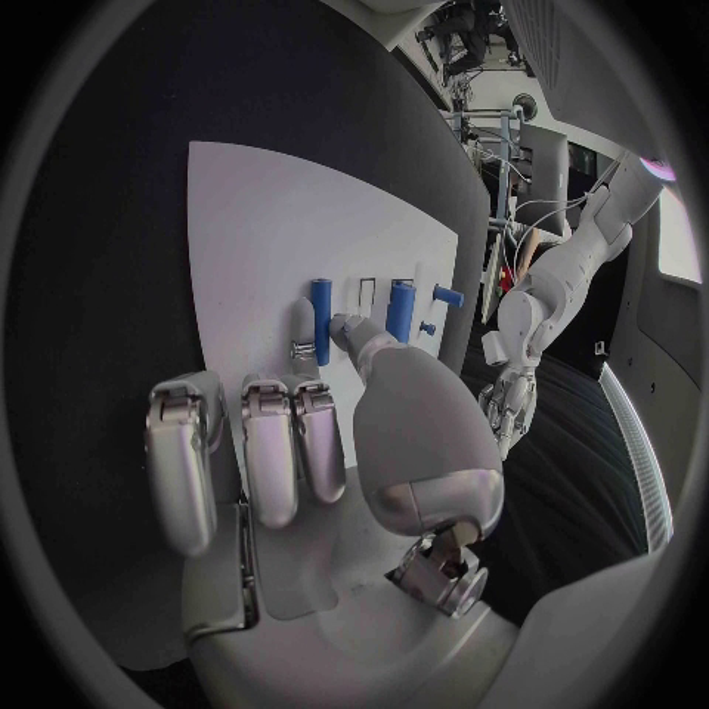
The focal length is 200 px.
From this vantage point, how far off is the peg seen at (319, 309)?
around 138 mm
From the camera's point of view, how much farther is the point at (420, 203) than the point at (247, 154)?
around 129 mm
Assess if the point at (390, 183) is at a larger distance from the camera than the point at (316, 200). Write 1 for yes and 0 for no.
1
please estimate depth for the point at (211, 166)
around 70 mm
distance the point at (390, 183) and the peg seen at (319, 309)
around 128 mm
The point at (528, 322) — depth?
around 247 mm
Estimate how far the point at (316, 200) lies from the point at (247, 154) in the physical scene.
around 53 mm
